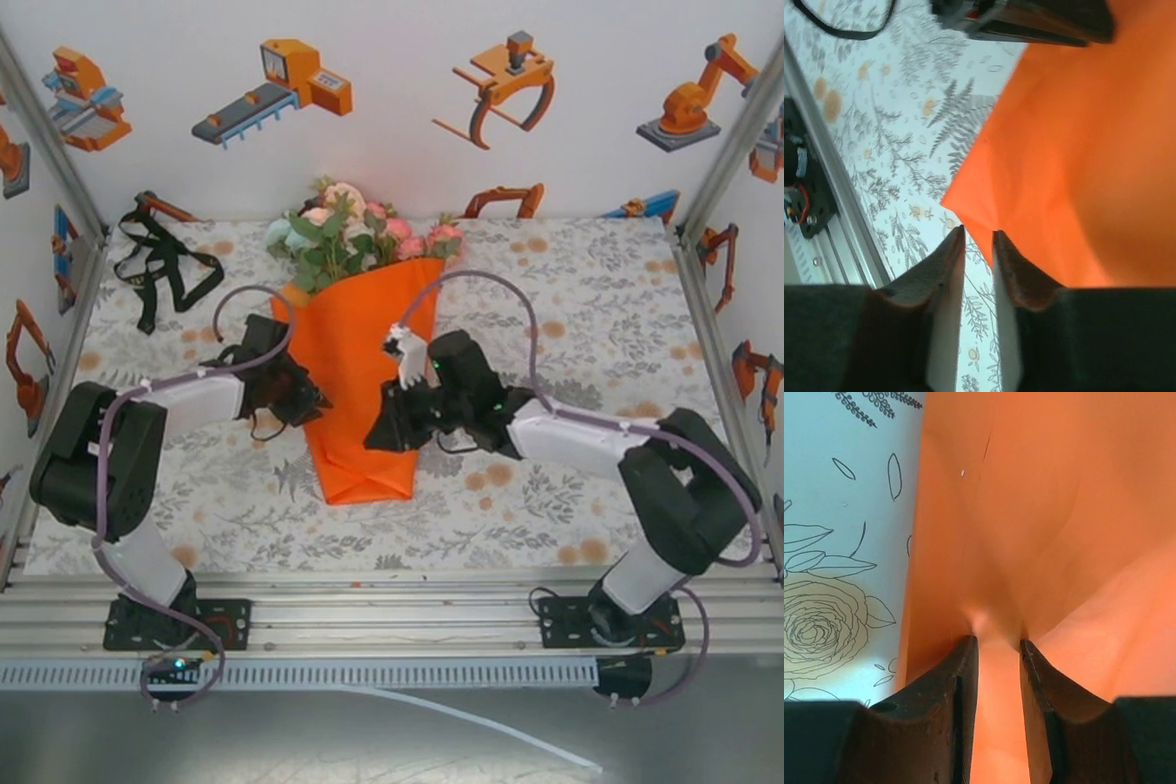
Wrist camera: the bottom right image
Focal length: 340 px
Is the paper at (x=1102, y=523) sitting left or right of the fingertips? right
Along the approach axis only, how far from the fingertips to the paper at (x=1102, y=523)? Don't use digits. four centimetres
